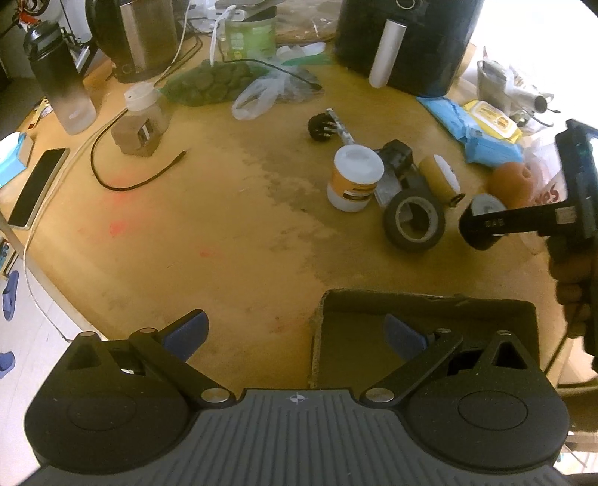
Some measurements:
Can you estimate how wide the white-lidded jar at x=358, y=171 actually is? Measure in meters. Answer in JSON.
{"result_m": 0.047}
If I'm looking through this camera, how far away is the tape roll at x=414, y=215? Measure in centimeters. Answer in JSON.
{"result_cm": 30.9}
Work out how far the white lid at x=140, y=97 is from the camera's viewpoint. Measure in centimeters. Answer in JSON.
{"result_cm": 28.5}
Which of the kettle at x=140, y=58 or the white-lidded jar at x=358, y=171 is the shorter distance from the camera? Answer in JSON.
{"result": "white-lidded jar"}
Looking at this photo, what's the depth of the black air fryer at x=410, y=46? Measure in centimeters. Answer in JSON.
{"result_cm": 35.6}
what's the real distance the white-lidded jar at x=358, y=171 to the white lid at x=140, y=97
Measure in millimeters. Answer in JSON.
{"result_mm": 297}
